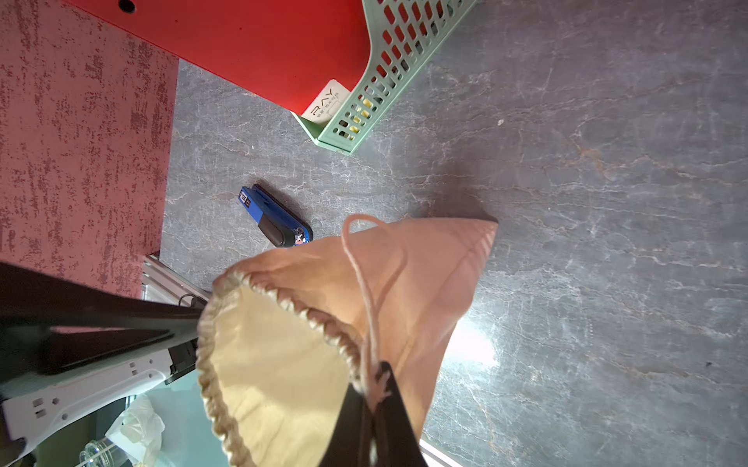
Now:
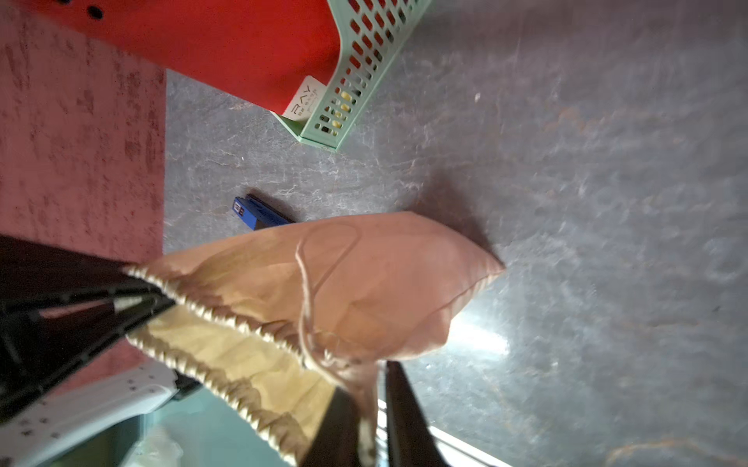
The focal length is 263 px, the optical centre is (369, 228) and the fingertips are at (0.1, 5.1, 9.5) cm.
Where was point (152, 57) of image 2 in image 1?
[174, 49]
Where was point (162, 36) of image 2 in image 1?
[191, 31]
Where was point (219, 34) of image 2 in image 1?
[249, 32]
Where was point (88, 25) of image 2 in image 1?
[116, 15]
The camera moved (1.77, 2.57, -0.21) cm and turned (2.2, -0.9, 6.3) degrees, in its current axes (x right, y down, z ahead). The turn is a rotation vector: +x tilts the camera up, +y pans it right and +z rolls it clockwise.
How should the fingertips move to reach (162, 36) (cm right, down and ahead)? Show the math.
Same point in image 1: (191, 31)
Lens distortion: small
With the camera's turn undone = (191, 31) rotated by (-2.2, 0.9, -6.3) degrees = (182, 68)
Parallax in y = 68 - 36 = 32 px
Pixels from centre = 68 - 228 = -160 px
Depth = (focal length * move down - pixels from centre * move ahead) / parallax = (263 * 2.57 - (-160) * (-0.21)) / 32 = (675.91 - 33.6) / 32 = 642.31 / 32 = 20.1 cm
Right of the camera ≈ -15.9 cm
Down from the camera ≈ -13.8 cm
Offset = (right, down, depth) - fingertips = (-15.9, -13.8, 20.1) - (0.1, 5.1, 9.5) = (-16.0, -18.9, 10.6) cm
Would closing now pinch that exact spot? no
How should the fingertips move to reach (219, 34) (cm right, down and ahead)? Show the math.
Same point in image 1: (249, 32)
Lens distortion: small
With the camera's turn undone = (249, 32) rotated by (-2.2, 0.9, -6.3) degrees = (238, 62)
Parallax in y = 62 - 34 = 28 px
Pixels from centre = 62 - 228 = -166 px
Depth = (focal length * move down - pixels from centre * move ahead) / parallax = (263 * 2.57 - (-166) * (-0.21)) / 28 = (675.91 - 34.86) / 28 = 641.05 / 28 = 22.9 cm
Right of the camera ≈ -13.1 cm
Down from the camera ≈ -15.9 cm
Offset = (right, down, depth) - fingertips = (-13.1, -15.9, 22.9) - (0.1, 5.1, 9.5) = (-13.2, -21.0, 13.4) cm
Would closing now pinch that exact spot? no
